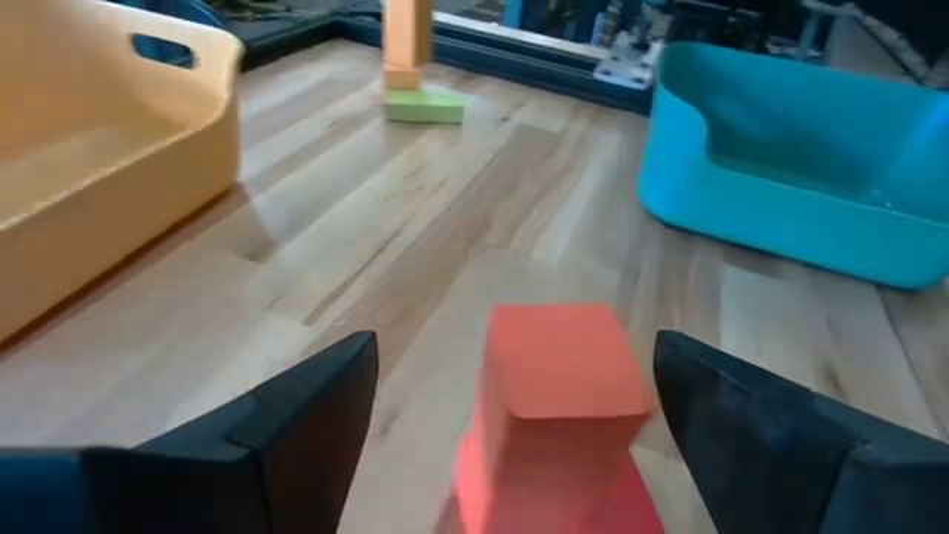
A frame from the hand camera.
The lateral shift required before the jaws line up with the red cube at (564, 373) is 7 mm right.
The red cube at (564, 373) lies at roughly 96 mm from the camera.
